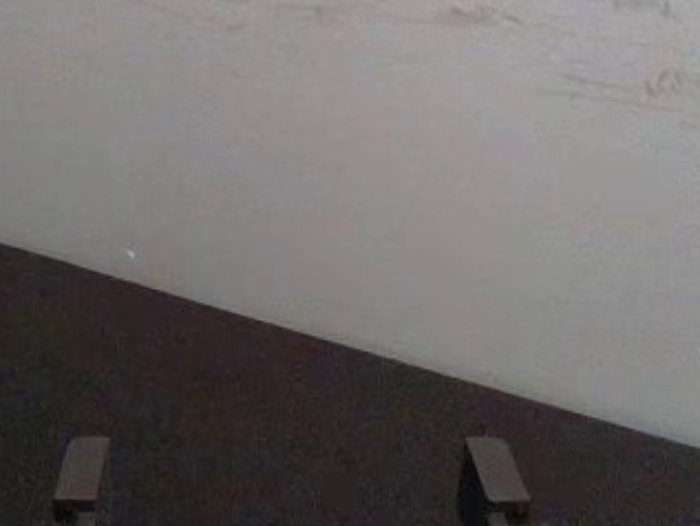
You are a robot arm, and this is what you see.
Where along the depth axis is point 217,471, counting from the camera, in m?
About 0.339 meters from the camera.
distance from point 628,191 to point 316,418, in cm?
Around 15.9 centimeters, point to point.
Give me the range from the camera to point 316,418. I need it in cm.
Its depth is about 37.0 centimeters.
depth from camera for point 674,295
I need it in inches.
It's 15.2 inches away.
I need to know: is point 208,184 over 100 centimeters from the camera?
No.
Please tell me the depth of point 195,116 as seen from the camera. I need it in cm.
40.0 centimeters.
